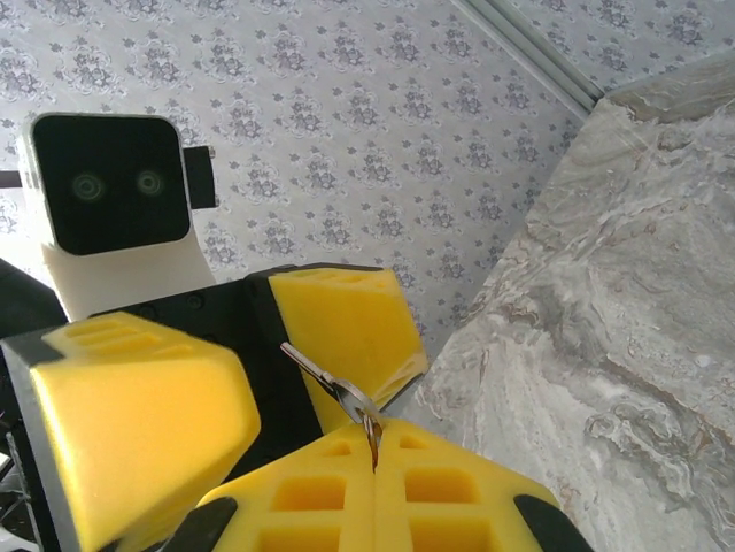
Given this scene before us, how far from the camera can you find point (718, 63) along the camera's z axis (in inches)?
20.14

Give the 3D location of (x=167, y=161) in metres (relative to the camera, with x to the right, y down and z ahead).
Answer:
(-0.069, -0.039, 0.152)

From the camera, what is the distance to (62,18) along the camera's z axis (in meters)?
0.57

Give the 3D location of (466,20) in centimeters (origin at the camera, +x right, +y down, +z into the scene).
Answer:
(15.2, -39.7, 69.0)

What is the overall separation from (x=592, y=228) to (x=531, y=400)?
0.736 feet

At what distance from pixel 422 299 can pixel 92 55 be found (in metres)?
0.58

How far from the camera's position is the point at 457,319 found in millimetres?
765

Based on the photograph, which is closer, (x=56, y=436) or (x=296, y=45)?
(x=56, y=436)

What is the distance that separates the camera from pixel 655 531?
0.31 m

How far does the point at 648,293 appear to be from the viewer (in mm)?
420

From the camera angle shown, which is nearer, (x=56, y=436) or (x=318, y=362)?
(x=56, y=436)

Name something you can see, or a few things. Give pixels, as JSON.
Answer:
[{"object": "key", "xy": [348, 398]}]

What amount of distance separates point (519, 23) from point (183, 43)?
1.623 ft

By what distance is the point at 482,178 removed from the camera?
0.74 metres

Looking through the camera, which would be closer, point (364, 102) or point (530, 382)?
point (530, 382)

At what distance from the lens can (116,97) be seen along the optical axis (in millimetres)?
596

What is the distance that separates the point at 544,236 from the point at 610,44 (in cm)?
28.8

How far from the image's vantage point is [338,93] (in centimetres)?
66.2
